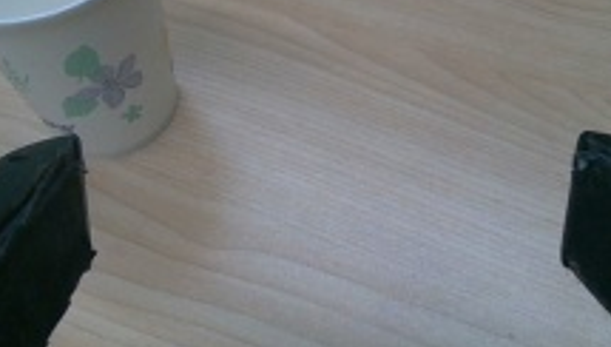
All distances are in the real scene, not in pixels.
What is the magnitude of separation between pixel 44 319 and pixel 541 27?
24.1 cm

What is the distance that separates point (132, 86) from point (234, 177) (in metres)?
0.050

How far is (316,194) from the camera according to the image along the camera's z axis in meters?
0.224

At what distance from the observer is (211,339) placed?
198 millimetres

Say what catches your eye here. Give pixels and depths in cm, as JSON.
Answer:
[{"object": "cup", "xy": [69, 32], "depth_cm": 17.4}]

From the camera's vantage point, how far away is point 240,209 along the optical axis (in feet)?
0.730

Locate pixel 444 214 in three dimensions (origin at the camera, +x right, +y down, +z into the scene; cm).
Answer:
(4.7, 1.4, 21.7)

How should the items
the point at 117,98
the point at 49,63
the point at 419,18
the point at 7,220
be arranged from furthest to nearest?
the point at 419,18 → the point at 117,98 → the point at 49,63 → the point at 7,220

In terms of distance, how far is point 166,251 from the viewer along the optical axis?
0.215 metres

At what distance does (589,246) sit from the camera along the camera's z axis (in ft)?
0.300

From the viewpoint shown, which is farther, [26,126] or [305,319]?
[26,126]

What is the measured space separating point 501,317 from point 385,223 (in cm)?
4.7

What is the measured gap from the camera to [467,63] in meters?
0.254

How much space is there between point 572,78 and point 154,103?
163 millimetres

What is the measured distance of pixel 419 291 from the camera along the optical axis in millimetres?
203

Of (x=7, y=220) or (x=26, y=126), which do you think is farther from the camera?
(x=26, y=126)

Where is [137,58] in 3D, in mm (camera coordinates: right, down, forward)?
(-57, -39, 203)

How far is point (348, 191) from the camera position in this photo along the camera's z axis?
224 millimetres
